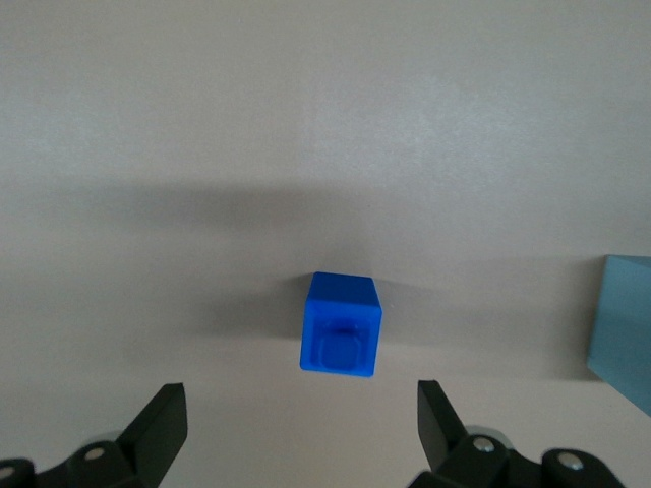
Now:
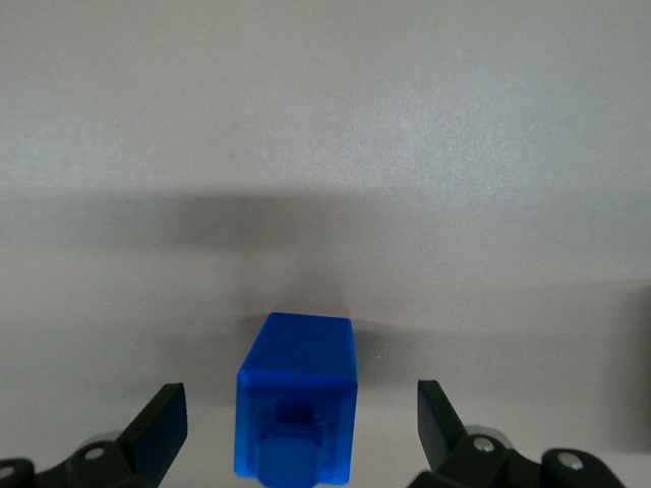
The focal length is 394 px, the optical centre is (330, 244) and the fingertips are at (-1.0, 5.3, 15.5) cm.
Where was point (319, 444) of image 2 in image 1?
[359, 340]
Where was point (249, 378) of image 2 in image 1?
[313, 305]
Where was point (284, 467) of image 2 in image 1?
[337, 355]
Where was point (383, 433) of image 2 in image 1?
[394, 362]
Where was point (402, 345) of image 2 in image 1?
[409, 298]
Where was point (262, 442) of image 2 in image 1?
[325, 337]
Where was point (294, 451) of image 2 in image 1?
[343, 346]
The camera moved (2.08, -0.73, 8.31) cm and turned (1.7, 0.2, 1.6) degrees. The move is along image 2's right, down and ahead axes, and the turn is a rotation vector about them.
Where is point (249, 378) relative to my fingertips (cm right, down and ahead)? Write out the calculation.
Same point in image 1: (313, 305)
Lens distortion: small
With the camera's turn undone = (313, 305) rotated by (-1.7, -0.2, -1.6) degrees = (313, 318)
Shift in x = 313 - 249 = 64 px
Pixels from centre = 313 - 330 = -17 px
Depth = (focal length × move right - pixels from centre × move ahead) / shift = (394 × 2.08 - (-17) × 8.31) / 64 = (819.52 - (-141.27)) / 64 = 960.79 / 64 = 15.0 cm
Right of the camera = (x - centre x) × depth / focal length = (249 - 330) × 15.0 / 394 = -3.1 cm
Down from the camera = (y - centre y) × depth / focal length = (378 - 244) × 15.0 / 394 = 5.1 cm
Offset = (right, down, depth) - fingertips = (-3.1, 5.1, 15.0) - (-1.0, 5.3, 15.5) = (-2.1, -0.2, -0.5) cm
Is that point where the fingertips would close? maybe
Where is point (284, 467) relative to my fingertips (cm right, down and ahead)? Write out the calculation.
Same point in image 1: (337, 355)
Lens distortion: small
With the camera's turn undone = (337, 355) rotated by (-1.7, -0.2, -1.6) degrees = (339, 367)
Shift in y = 367 - 467 = -100 px
Pixels from centre = 367 - 244 = 123 px
Depth = (focal length × move down - pixels from centre × move ahead) / shift = (394 × (-0.73) - 123 × 8.31) / (-100) = (-287.62 - 1022.13) / (-100) = -1309.75 / (-100) = 13.1 cm
Right of the camera = (x - centre x) × depth / focal length = (284 - 330) × 13.1 / 394 = -1.5 cm
Down from the camera = (y - centre y) × depth / focal length = (467 - 244) × 13.1 / 394 = 7.4 cm
Offset = (right, down, depth) - fingertips = (-1.5, 7.4, 13.1) - (-1.0, 5.3, 15.5) = (-0.5, 2.1, -2.4) cm
Is that point where the fingertips would close? no
